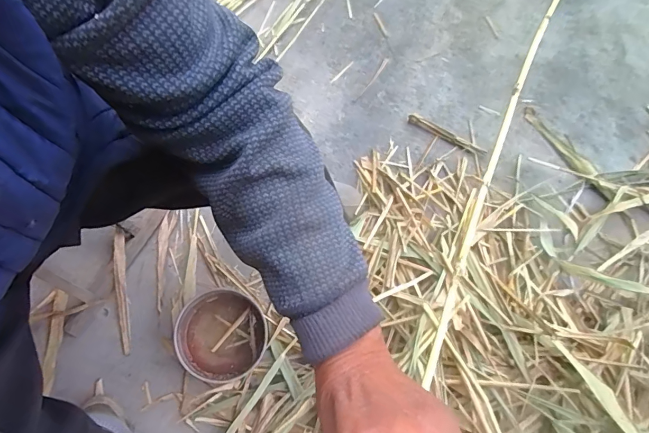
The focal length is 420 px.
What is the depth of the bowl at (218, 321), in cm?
77.3
